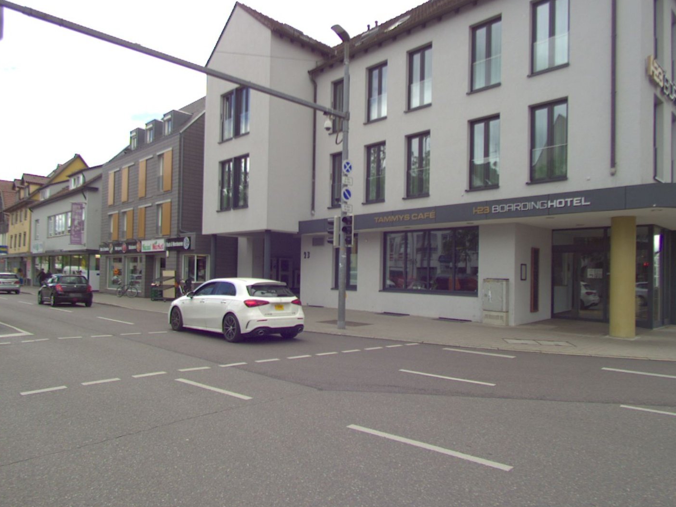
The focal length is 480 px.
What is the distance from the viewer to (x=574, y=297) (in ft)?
63.4

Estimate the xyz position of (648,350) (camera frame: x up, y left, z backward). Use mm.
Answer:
(-2221, -7281, -11693)

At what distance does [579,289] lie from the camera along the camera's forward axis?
63.2ft

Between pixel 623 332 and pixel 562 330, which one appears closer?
pixel 623 332

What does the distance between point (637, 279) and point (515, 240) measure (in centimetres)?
332

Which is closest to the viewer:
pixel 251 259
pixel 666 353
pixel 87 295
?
pixel 666 353

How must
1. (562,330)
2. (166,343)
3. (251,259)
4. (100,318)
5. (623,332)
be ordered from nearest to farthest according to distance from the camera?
(166,343), (623,332), (562,330), (100,318), (251,259)

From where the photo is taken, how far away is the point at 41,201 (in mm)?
46694

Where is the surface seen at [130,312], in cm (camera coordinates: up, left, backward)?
(-261, 940, -2103)

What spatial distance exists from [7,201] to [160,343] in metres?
62.5

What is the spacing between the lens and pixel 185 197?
1009 inches

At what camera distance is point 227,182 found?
2304cm

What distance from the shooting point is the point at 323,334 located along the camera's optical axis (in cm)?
1006

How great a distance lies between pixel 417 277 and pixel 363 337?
394 inches

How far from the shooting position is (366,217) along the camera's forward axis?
18180mm

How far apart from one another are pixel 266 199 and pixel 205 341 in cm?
975

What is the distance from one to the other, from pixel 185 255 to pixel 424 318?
13.7m

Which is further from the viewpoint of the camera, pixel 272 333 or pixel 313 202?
pixel 313 202

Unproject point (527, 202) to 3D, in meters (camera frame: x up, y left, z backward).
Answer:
(1.40, -5.30, -13.81)

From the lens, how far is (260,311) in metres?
9.62

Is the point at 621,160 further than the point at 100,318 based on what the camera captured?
No

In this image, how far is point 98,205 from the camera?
36.8m

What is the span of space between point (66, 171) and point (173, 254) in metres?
34.9
